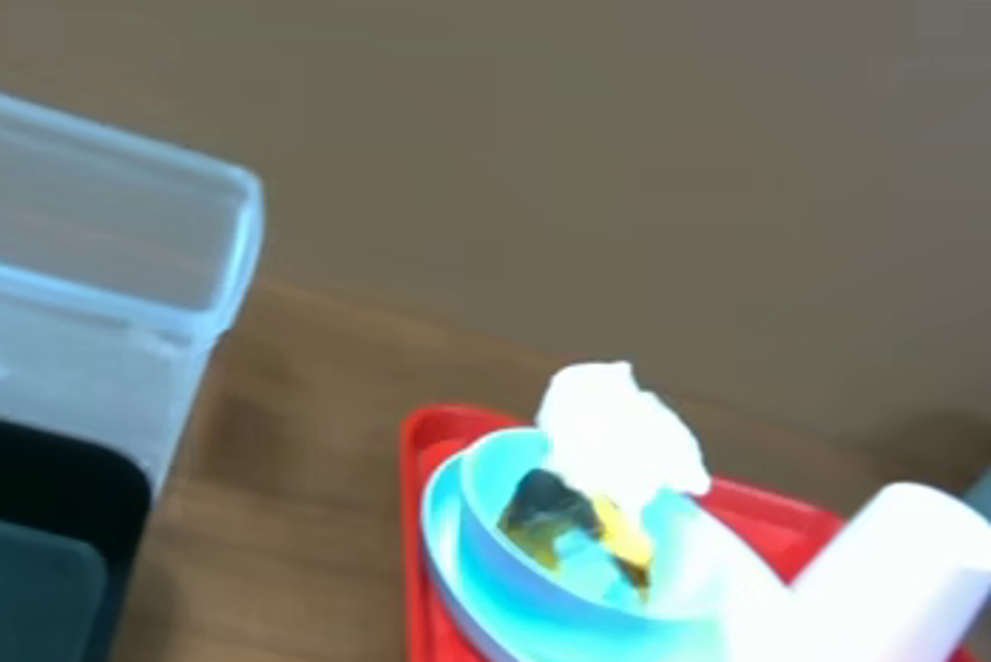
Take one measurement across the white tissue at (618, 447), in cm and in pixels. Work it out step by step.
Actual span ≈ 7.0 cm
Opposite edges: (553, 378), (658, 489)
Apparent span = √((658 - 553)² + (489 - 378)²) = 153 px
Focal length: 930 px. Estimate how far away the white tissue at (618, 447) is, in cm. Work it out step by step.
Depth = focal length · actual span / apparent span = 930 · 7.0 / 153 = 42.5 cm
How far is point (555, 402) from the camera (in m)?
0.42
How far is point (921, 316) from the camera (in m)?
0.64
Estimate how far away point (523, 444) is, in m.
0.42
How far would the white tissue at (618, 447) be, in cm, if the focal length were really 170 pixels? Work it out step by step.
Depth = focal length · actual span / apparent span = 170 · 7.0 / 153 = 7.8 cm
